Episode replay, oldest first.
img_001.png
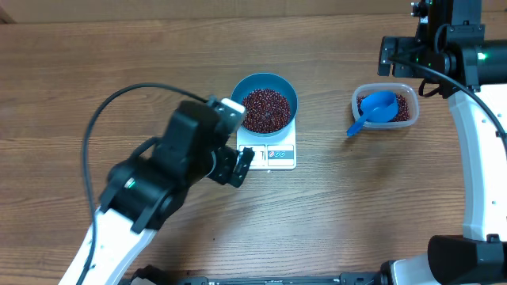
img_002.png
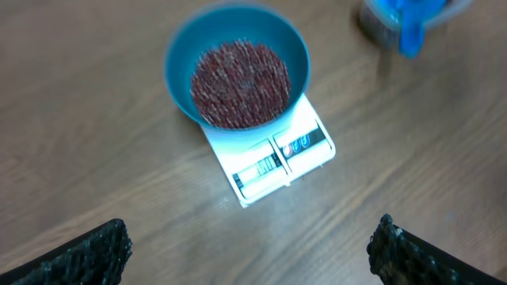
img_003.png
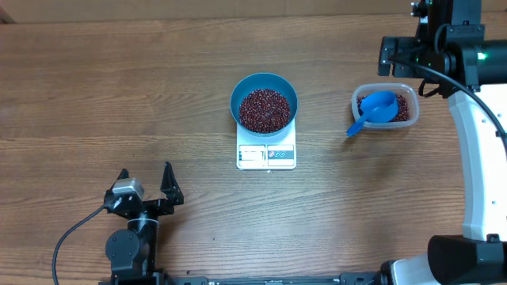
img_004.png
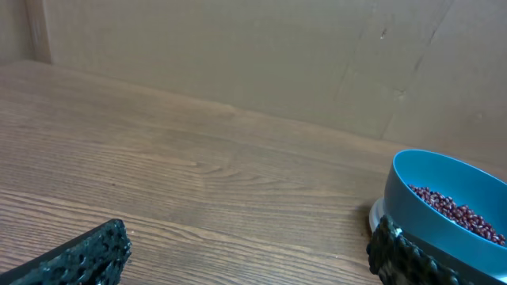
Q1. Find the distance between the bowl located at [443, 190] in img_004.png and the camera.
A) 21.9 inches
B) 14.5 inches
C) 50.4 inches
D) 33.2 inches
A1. B)

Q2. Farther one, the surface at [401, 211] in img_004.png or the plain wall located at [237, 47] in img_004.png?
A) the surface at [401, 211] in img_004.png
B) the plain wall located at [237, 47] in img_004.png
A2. B)

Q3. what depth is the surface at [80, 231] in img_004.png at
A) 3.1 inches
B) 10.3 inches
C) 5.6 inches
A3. B)

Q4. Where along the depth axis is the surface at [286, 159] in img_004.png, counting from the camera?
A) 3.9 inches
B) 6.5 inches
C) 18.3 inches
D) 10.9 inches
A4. C)

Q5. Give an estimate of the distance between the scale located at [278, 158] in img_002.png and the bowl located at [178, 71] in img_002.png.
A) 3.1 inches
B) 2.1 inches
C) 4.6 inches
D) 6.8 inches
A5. D)

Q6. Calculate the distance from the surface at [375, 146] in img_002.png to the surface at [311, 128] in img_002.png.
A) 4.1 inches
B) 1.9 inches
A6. A)

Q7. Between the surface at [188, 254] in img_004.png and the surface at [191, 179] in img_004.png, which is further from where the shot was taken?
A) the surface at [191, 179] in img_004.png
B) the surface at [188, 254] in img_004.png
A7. A)

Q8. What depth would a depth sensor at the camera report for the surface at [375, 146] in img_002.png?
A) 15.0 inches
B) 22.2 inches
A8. A)

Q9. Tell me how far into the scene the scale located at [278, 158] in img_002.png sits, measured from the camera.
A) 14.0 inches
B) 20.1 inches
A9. A)

